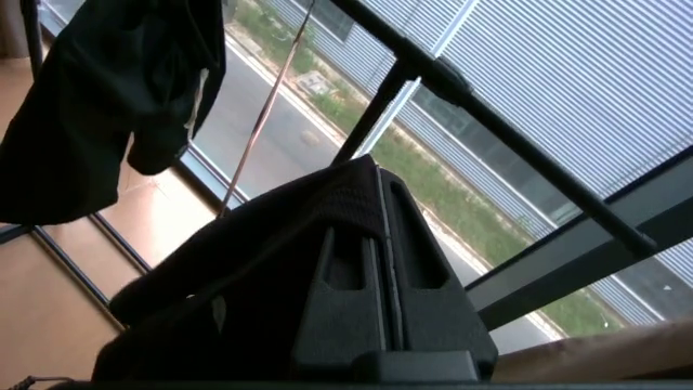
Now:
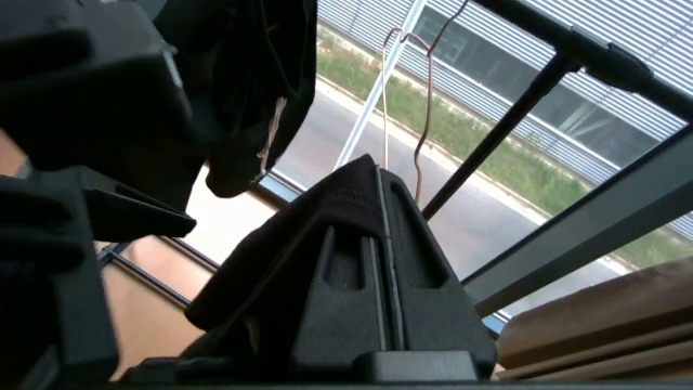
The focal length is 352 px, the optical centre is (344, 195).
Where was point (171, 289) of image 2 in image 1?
[84, 274]
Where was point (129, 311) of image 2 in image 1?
[28, 285]
